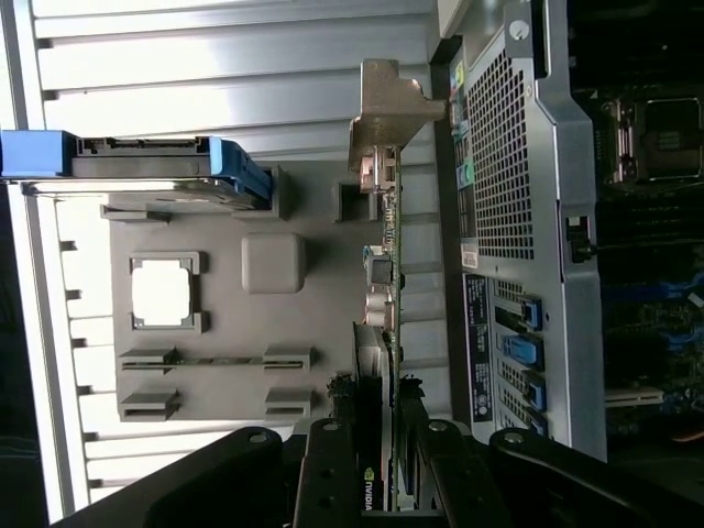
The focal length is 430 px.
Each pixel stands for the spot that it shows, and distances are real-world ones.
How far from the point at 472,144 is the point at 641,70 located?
6.21 inches

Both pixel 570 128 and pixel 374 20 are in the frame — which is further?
pixel 374 20

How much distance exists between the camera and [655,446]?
1.093 ft

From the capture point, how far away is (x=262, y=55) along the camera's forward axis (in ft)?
1.12

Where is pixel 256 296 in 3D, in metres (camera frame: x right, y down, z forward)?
(-0.075, 0.022, 0.347)

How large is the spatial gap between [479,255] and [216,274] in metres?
0.20

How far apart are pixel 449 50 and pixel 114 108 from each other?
10.37 inches

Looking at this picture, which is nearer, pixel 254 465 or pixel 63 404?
pixel 254 465

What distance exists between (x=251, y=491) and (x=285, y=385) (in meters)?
0.26

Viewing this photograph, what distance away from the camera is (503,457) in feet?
0.32

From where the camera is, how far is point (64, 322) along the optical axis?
0.35m

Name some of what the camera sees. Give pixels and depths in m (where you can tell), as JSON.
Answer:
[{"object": "gpu", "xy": [386, 259]}, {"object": "tabletop", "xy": [220, 65], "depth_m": 0.342}, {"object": "chip", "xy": [162, 296], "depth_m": 0.329}, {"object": "green Nvidia logo", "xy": [370, 476]}]

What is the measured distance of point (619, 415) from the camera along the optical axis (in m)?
0.34

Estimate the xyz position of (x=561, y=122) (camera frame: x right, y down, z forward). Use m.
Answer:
(0.089, -0.062, 0.182)

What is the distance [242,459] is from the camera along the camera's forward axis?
9.2 centimetres

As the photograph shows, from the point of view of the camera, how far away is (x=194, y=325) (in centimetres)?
33.5

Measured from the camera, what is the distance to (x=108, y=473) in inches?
14.28

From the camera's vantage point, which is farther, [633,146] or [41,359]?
[41,359]
